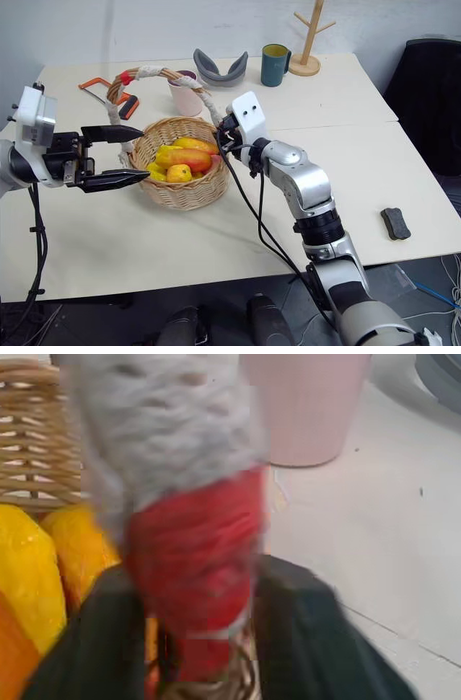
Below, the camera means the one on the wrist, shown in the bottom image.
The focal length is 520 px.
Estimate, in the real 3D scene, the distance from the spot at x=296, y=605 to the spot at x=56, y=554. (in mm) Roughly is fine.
approx 145 mm
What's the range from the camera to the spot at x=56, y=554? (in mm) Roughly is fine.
Depth: 198 mm.
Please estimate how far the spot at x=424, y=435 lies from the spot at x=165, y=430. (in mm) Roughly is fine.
I get 378 mm.
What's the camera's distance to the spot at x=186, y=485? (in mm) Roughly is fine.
It's 65 mm away.
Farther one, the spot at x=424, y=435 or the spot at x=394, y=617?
The spot at x=424, y=435 is the farther one.
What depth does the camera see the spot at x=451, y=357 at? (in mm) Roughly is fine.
412 mm from the camera.
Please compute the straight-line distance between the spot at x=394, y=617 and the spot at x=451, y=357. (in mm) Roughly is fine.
It's about 236 mm.
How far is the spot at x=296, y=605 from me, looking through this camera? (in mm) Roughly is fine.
75 mm from the camera.
